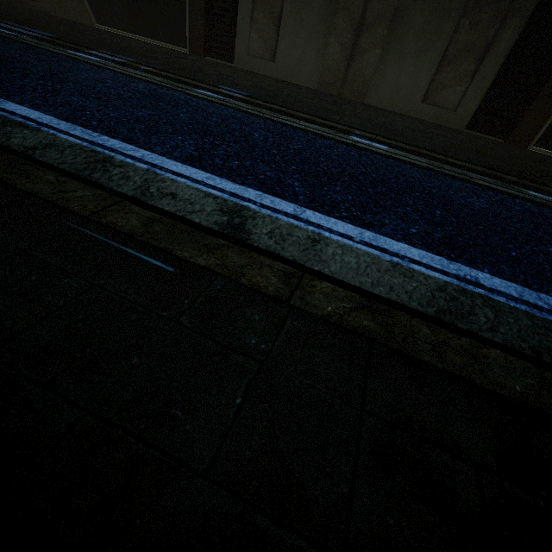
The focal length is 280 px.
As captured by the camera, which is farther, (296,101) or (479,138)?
(479,138)

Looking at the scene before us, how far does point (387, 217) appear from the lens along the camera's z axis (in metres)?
2.44

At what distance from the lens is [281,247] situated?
180cm

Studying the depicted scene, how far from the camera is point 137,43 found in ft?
29.6

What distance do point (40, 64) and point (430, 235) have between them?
611cm

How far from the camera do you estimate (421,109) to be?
8.38 m

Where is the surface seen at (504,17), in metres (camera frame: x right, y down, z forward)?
(5.64, -6.36, 6.79)

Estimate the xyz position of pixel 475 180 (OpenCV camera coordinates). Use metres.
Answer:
(2.97, -1.42, 4.10)

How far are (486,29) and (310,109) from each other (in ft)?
18.2

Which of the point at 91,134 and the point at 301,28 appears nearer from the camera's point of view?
the point at 91,134

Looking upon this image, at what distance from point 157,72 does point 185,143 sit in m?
4.34

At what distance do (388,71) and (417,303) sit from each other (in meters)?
9.35

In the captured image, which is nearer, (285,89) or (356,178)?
(356,178)

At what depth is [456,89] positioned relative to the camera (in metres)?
7.81

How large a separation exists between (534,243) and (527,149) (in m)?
7.79

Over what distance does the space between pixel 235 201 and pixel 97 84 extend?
3755 mm

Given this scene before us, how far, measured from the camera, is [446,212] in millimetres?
2828

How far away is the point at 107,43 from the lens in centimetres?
747

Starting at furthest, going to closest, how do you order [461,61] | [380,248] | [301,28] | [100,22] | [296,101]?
[100,22]
[301,28]
[461,61]
[296,101]
[380,248]

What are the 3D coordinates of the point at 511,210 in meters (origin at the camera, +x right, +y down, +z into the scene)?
(2.86, -0.80, 3.34)

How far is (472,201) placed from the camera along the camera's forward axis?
3291mm

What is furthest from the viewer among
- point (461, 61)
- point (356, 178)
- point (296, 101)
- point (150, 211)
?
point (461, 61)

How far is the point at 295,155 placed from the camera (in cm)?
329
